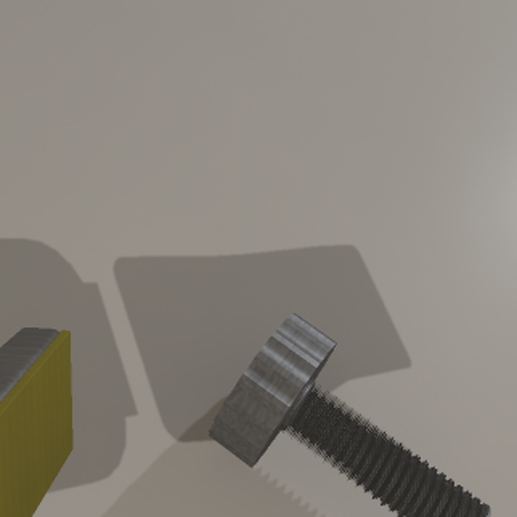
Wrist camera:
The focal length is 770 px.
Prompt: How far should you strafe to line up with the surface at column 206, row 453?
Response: 0.9 inches to the left

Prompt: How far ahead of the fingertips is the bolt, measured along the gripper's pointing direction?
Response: 0.5 inches

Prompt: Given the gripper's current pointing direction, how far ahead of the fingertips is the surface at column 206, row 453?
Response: 0.8 inches

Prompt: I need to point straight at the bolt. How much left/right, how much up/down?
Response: 0.1 inches to the right / 0.5 inches down

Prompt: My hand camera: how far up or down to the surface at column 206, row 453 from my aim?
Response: 0.9 inches down

